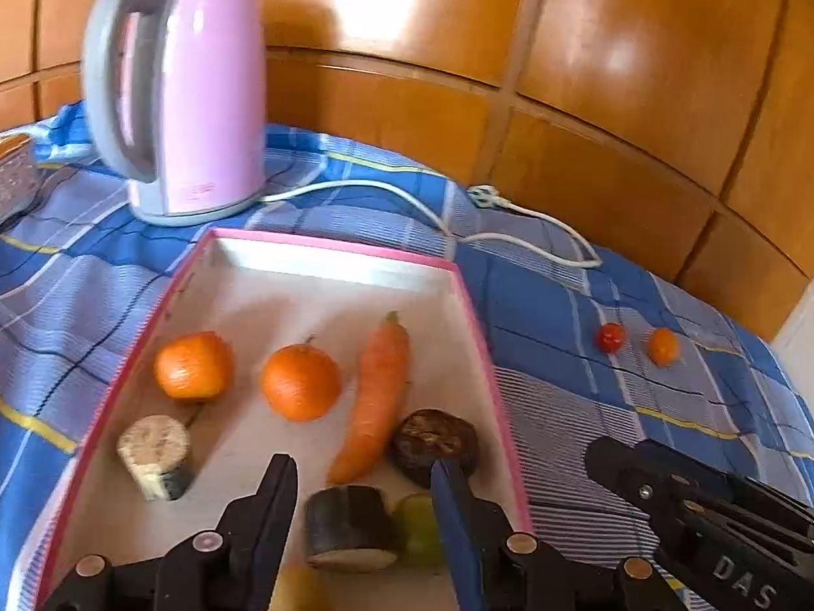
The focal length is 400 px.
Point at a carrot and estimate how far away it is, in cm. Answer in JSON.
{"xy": [385, 353], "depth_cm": 21.1}
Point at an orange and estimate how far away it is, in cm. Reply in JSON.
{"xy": [196, 365], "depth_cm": 17.7}
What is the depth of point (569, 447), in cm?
22.8
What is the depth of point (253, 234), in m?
0.27
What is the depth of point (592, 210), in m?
0.47
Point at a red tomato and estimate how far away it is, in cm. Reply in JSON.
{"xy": [611, 335], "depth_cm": 30.5}
